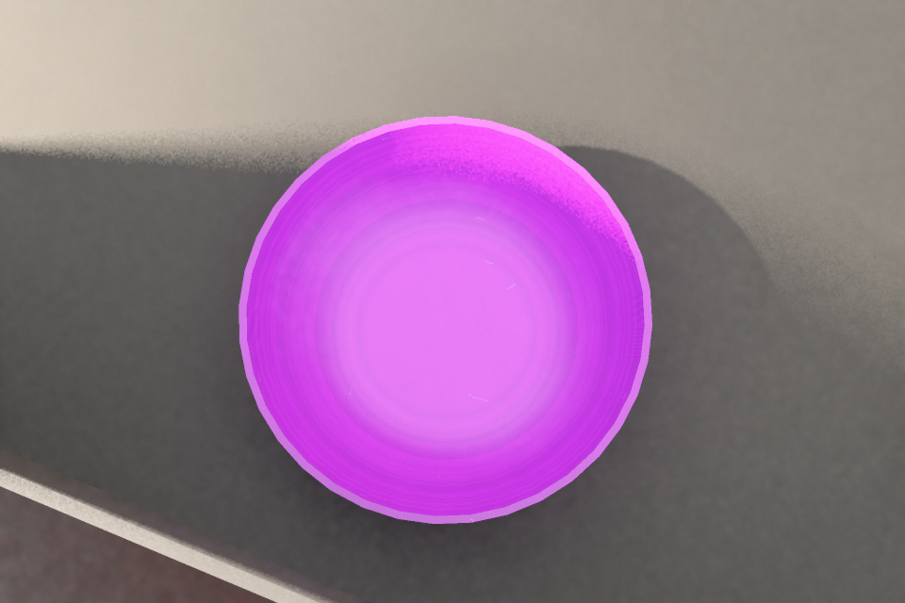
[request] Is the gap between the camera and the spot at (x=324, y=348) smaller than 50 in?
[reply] Yes.
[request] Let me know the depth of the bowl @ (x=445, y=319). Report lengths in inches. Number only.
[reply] 26
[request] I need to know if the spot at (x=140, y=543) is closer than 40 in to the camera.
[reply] Yes.
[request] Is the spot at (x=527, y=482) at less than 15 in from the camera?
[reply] No.
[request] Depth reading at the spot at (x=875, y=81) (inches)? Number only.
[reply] 27
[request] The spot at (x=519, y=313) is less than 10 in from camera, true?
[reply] No.
